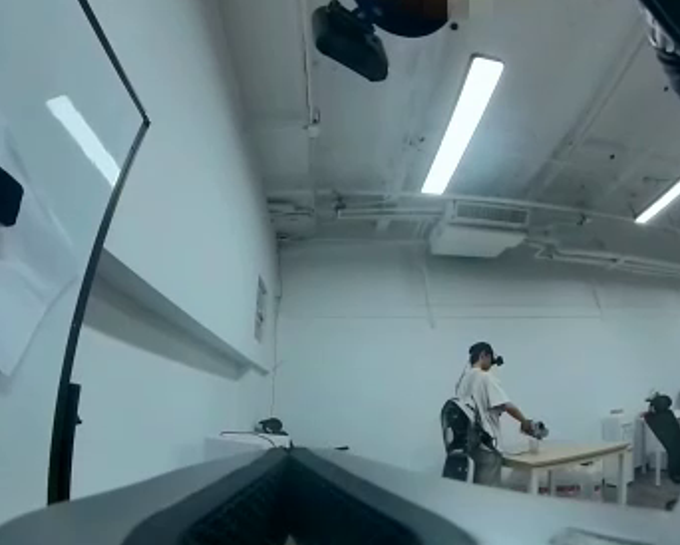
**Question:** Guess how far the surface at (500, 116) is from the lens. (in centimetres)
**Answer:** 254.6 cm

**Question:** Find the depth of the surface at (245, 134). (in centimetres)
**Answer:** 214.4 cm

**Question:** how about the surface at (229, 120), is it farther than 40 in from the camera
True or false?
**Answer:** true

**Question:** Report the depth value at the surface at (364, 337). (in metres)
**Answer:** 3.292 m

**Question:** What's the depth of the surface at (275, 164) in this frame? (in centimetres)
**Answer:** 266.8 cm

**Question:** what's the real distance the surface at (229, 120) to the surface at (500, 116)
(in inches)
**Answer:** 92.6 in

